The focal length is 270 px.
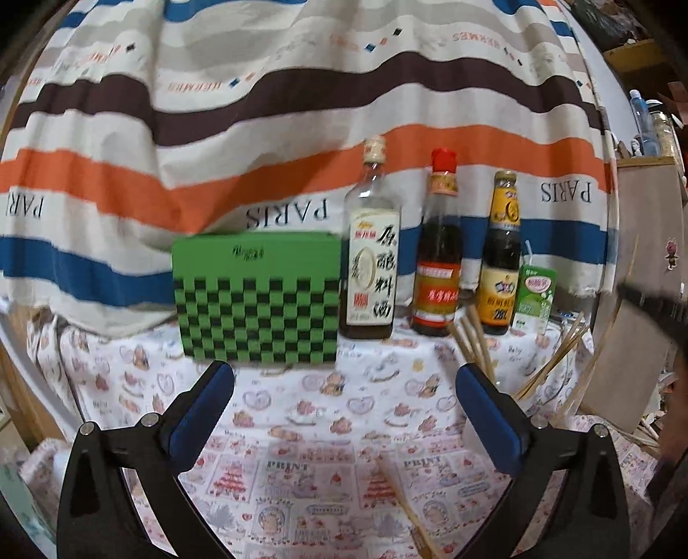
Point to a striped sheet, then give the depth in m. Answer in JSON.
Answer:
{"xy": [301, 107], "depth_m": 0.271}

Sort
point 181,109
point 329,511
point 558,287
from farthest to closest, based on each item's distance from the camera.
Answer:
point 558,287
point 181,109
point 329,511

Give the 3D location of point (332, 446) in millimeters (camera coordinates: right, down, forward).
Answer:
(-14, 219, 317)

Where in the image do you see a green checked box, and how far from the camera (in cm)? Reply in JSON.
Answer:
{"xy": [258, 296], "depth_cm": 24.7}

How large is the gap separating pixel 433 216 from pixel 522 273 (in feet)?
0.629

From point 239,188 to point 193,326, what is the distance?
0.175m

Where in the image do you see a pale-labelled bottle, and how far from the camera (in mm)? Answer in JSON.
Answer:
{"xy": [372, 266], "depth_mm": 310}

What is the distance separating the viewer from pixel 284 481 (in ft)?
0.807

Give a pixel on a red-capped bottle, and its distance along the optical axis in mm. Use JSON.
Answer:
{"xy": [439, 258], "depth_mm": 324}

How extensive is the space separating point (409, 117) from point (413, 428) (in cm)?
44.1

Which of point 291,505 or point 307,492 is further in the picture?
point 307,492

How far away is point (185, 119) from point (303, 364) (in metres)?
0.368

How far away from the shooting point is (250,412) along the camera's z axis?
300 millimetres

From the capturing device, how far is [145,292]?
0.286 metres

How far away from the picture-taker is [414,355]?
1.025 ft

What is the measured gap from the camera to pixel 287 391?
30.0 centimetres

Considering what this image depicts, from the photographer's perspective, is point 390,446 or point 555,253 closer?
point 390,446

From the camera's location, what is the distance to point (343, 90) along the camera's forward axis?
1.011 feet

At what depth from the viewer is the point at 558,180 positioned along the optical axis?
0.316m

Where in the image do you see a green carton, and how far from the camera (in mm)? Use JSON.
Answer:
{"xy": [535, 301], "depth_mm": 347}

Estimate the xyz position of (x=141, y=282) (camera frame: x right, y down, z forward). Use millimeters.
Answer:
(-266, -6, 275)

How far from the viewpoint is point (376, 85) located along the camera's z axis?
0.311 m
